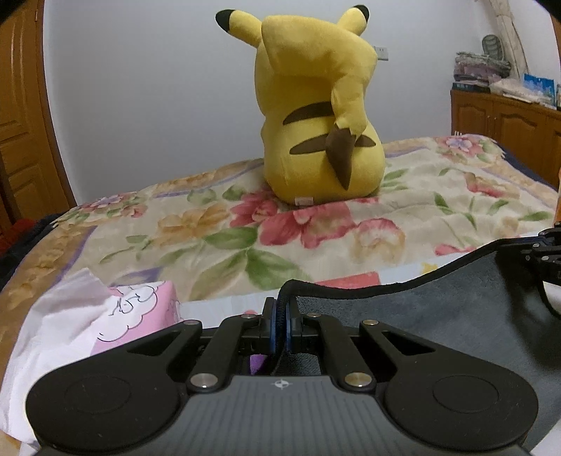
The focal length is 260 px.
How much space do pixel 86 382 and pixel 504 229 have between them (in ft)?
1.596

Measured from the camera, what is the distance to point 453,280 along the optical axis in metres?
0.202

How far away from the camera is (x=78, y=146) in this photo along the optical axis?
3.722 feet

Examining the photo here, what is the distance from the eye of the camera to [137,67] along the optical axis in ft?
3.282

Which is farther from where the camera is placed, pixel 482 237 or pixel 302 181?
pixel 302 181

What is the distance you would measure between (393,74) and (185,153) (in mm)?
1310

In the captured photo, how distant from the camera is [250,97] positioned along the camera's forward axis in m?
1.212

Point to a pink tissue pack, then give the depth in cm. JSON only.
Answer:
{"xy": [107, 318], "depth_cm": 14.5}

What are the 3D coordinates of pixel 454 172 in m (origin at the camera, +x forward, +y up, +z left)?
(0.528, 0.174, -0.422)

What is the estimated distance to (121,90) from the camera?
1.045 metres

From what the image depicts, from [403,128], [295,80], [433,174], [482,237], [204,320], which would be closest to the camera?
[204,320]

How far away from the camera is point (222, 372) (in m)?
0.062

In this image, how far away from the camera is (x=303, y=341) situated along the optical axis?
0.322ft

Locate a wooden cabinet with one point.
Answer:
(508,116)

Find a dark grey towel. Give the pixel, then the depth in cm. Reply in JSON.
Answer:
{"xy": [438, 315], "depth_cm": 18.3}

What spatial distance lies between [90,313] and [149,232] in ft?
1.107

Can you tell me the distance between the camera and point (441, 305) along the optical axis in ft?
0.617

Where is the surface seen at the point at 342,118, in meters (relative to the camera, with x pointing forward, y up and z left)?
(0.355, 0.188, -0.088)

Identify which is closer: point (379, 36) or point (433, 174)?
point (433, 174)

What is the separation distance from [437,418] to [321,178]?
1.294ft

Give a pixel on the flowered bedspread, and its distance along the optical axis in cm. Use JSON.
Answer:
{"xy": [211, 228], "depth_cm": 43.3}

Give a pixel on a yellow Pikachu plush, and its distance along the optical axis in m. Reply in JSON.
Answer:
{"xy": [315, 118], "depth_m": 0.390}
